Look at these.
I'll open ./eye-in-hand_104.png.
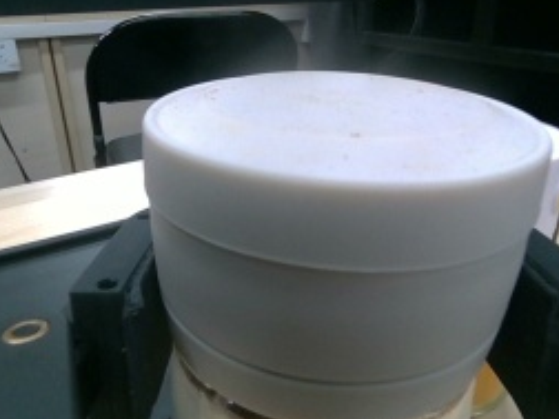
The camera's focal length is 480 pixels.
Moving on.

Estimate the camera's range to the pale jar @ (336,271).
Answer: Roughly 0.056 m from the viewpoint.
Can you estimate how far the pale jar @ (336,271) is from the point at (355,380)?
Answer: Estimated: 0.017 m.
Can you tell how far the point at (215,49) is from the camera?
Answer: That's 1.024 m.
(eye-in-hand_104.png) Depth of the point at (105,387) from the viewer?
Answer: Roughly 0.073 m.
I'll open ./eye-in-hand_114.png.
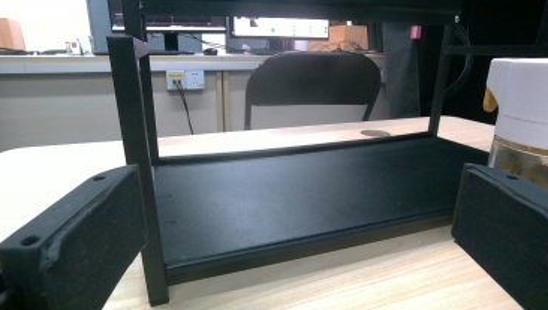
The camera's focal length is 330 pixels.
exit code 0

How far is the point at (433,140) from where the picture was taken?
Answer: Approximately 0.549 m.
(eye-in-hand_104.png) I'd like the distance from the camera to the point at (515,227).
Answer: Its depth is about 0.062 m.
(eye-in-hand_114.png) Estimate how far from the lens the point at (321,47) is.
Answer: Somewhere near 2.120 m.
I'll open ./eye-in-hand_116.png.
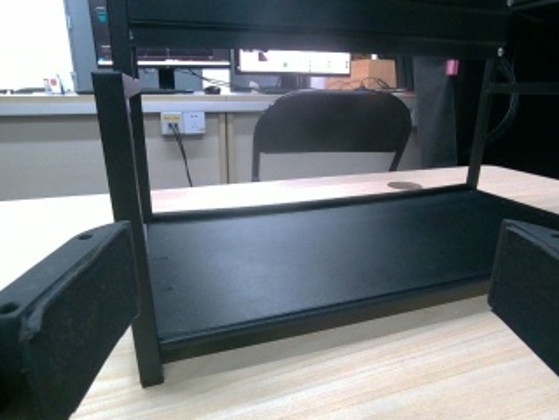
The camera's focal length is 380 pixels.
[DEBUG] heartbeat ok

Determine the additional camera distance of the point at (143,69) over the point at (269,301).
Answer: Around 1.468 m, I think.
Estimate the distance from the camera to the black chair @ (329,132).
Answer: Maybe 1.098 m.
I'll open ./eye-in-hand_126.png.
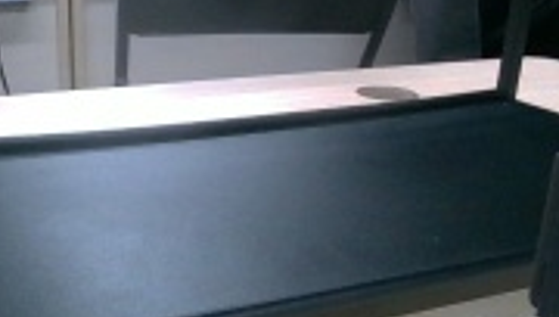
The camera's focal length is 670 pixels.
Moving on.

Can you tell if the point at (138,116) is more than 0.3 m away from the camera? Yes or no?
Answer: Yes.
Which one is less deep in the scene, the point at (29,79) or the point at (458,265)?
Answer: The point at (458,265) is in front.
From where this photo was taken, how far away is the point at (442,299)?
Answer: Around 0.300 m.
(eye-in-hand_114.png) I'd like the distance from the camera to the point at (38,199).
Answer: Approximately 0.330 m.
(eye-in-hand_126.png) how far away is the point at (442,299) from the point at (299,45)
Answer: My estimate is 1.612 m.
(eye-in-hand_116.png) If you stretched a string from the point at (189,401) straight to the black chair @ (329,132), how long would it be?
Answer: Around 0.983 m, point to point.
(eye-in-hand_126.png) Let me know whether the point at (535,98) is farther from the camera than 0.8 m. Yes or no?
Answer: No.
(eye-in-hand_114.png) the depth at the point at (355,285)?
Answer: The depth is 0.221 m.
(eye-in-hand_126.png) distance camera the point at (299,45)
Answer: Roughly 1.869 m.
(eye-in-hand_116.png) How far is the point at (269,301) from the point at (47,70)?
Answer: Somewhere around 3.714 m.
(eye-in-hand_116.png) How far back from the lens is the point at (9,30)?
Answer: 3.030 m or so.
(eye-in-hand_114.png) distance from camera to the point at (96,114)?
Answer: Somewhere near 1.419 m.
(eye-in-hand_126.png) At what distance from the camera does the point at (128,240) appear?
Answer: It's roughly 0.292 m from the lens.
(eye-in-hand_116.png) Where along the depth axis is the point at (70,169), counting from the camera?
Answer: About 1.430 m.
